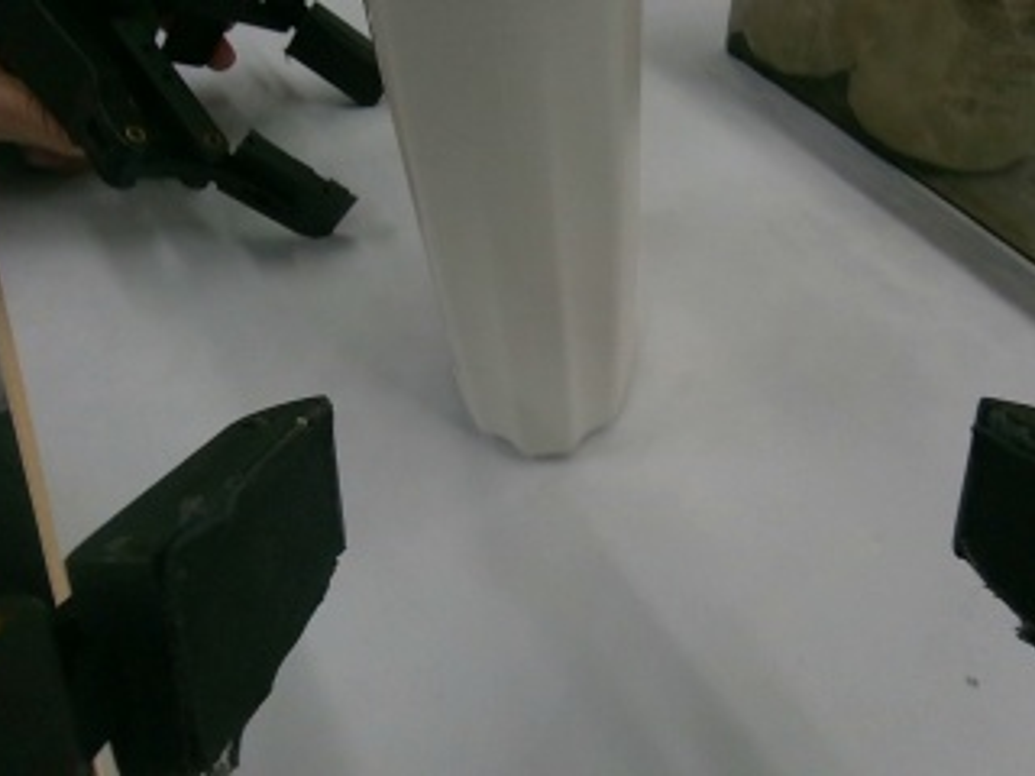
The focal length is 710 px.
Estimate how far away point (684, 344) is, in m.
0.22
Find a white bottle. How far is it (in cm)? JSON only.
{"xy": [509, 72], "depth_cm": 12.6}
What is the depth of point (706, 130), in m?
0.29
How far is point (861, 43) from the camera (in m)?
0.26
